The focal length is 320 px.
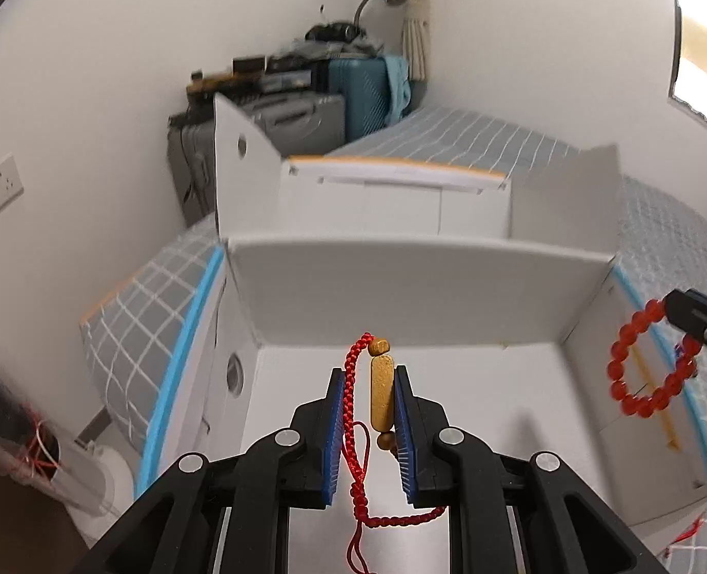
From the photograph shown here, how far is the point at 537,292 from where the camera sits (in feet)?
0.796

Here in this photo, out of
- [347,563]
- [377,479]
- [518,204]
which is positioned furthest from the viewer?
[518,204]

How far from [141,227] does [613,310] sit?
0.933 m

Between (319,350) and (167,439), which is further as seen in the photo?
(319,350)

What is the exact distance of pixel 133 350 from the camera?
0.908 feet

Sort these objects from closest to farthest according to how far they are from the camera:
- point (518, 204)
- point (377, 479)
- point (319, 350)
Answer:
point (377, 479) < point (319, 350) < point (518, 204)

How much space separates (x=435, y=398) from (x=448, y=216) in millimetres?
276

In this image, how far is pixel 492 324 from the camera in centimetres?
27.1

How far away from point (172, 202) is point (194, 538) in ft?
2.887

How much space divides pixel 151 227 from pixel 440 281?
30.84 inches

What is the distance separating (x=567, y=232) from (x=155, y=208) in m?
0.876

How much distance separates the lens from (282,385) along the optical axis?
25.9 centimetres

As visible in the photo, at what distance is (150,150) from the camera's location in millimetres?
619

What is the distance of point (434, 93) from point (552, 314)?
1179 millimetres

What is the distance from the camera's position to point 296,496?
0.059 metres

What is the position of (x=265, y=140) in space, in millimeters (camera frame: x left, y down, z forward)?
(100, -165, 319)

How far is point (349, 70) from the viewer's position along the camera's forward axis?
763mm

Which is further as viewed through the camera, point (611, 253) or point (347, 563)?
point (611, 253)

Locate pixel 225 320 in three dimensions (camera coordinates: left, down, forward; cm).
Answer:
(9.0, 2.2, 20.8)

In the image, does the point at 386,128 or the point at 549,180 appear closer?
the point at 549,180

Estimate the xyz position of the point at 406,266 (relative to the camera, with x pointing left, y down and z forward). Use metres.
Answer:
(-0.039, -0.015, 0.227)

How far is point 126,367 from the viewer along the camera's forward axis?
0.872ft

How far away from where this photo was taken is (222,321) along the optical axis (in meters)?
0.203
